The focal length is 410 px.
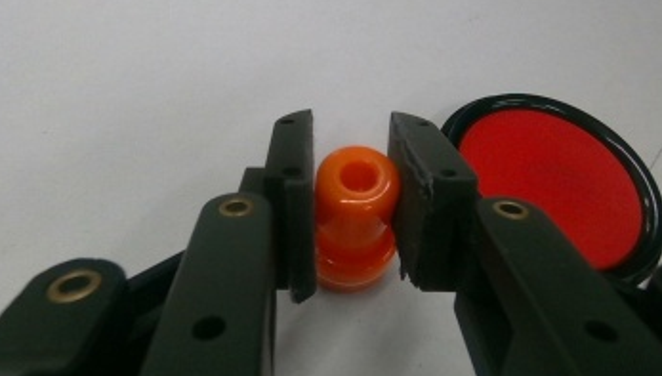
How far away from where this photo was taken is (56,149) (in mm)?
117

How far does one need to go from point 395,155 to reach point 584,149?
69 mm

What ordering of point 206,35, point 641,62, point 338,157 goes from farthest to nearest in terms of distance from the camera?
point 641,62, point 206,35, point 338,157

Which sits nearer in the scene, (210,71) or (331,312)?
(331,312)

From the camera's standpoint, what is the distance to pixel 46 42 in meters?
0.138

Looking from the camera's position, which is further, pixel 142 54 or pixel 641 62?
pixel 641 62

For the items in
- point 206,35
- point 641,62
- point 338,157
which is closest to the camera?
point 338,157

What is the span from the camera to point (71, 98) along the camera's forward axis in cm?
12.7

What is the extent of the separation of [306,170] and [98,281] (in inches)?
1.55

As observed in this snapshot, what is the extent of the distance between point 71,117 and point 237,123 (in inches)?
1.98

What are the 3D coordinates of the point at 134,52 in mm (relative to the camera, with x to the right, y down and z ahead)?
(-68, -47, 141)

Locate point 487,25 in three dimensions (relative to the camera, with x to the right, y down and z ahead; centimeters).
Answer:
(6.6, -6.8, 17.5)

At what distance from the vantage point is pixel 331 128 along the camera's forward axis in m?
0.134

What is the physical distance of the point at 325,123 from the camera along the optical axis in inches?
5.33

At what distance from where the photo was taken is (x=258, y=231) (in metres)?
0.067

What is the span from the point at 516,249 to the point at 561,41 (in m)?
0.150

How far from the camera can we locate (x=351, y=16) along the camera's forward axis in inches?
6.58

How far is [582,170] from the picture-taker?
0.123 metres

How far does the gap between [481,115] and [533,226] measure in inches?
2.65

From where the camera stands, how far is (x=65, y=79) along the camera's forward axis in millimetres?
131

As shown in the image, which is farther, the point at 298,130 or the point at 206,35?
the point at 206,35

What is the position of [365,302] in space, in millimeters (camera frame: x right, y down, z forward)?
(9, 29, 105)

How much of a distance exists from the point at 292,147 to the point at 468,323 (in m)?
0.049
